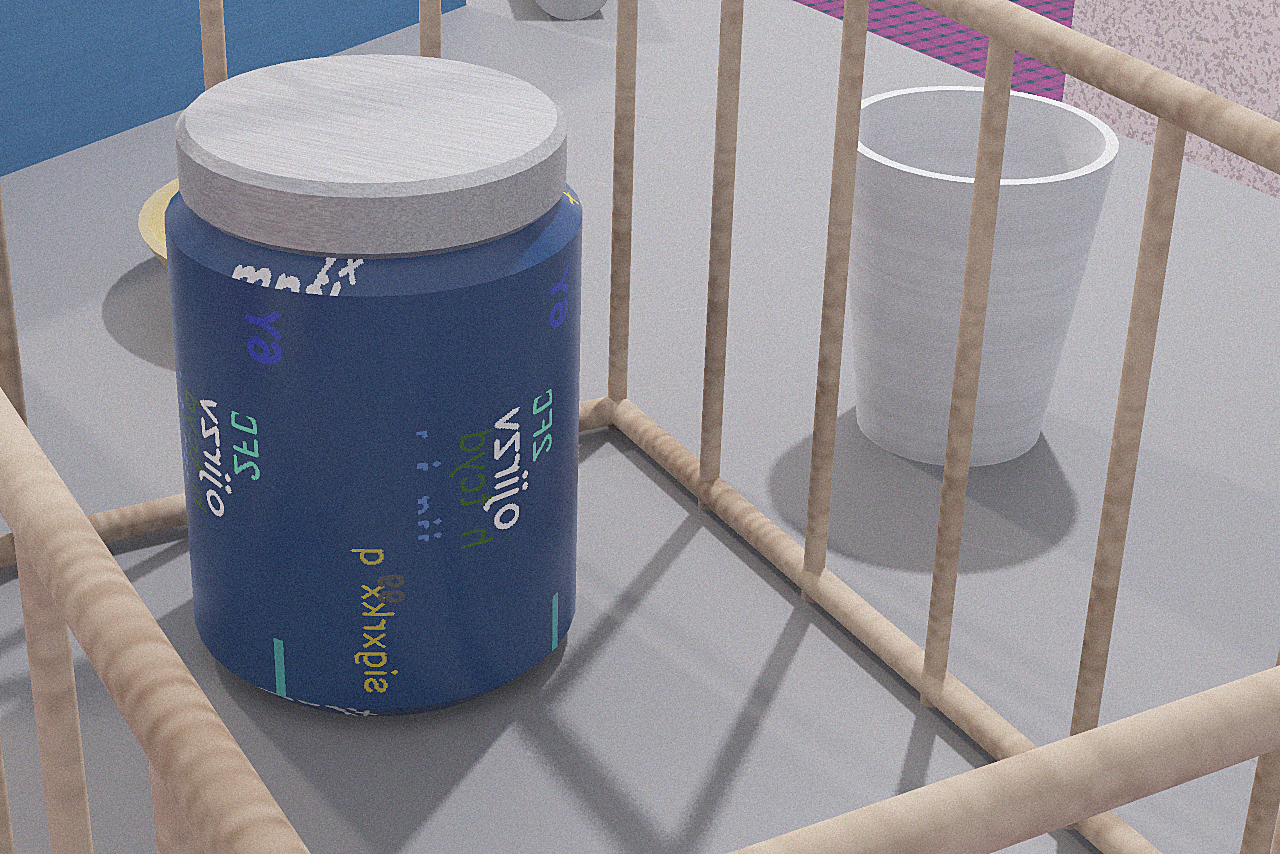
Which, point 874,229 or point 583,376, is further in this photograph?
point 583,376

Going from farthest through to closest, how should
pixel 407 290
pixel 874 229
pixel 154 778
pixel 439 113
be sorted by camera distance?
1. pixel 874 229
2. pixel 439 113
3. pixel 407 290
4. pixel 154 778

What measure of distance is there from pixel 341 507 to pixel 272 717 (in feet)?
0.181

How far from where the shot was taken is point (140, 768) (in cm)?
44.2

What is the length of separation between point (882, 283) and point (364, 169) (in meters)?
0.171

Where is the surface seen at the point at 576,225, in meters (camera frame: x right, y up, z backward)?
(-0.012, 0.039, -0.440)

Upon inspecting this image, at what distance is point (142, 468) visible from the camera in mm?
548

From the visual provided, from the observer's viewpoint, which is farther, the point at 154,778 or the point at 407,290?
the point at 407,290

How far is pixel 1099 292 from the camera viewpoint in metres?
0.657

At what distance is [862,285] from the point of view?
21.66 inches

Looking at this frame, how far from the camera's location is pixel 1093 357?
618mm

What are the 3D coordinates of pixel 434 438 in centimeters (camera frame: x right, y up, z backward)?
(-3.9, -0.2, -42.6)

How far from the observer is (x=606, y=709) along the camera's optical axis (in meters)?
0.464

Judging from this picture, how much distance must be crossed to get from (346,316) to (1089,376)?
0.264 meters

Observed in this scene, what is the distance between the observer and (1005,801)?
0.642ft

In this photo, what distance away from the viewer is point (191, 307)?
0.428 m

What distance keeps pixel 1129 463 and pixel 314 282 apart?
15.0cm

